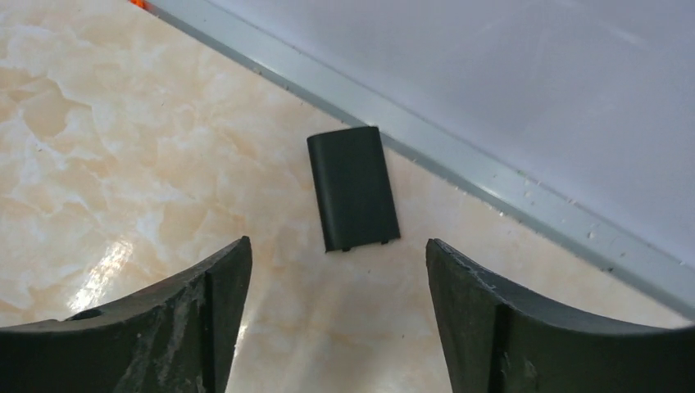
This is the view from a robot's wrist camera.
| camera-to-spot at <212, 232> distance | 18 centimeters |
| estimated 3D distance, the spot at <436, 188> to the spot at <212, 232> | 12 centimeters |
| sensor-to-spot at <59, 42> distance | 20 centimeters |
| camera range to the spot at <436, 188> | 19 centimeters |
| viewer distance to the spot at <461, 350> | 11 centimeters |
| camera depth of the spot at <330, 197> | 18 centimeters |
| est. distance the spot at <67, 204> to the spot at <461, 350> | 20 centimeters |
